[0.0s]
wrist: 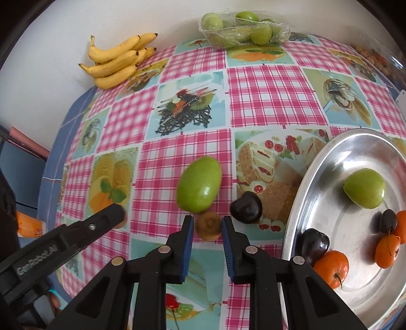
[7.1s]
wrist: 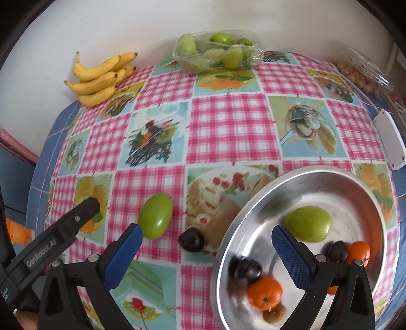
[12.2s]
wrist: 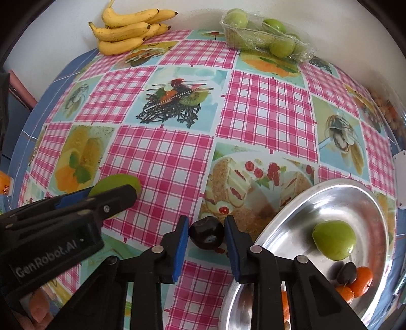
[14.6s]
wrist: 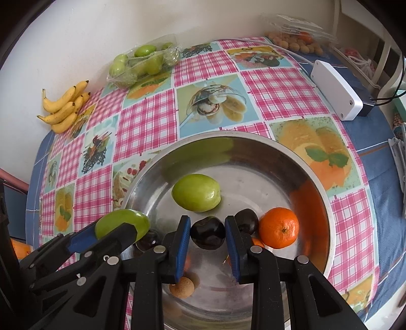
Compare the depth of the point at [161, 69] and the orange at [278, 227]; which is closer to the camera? the orange at [278, 227]
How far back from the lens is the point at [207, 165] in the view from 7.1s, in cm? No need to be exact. 20 centimetres
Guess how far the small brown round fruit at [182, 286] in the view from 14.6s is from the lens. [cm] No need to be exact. 13 centimetres
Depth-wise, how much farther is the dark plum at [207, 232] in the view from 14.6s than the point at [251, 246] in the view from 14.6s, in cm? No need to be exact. 3 centimetres
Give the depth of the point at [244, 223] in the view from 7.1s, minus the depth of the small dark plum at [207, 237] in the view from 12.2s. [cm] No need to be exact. 2 centimetres
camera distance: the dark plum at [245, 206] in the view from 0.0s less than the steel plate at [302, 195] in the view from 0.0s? no
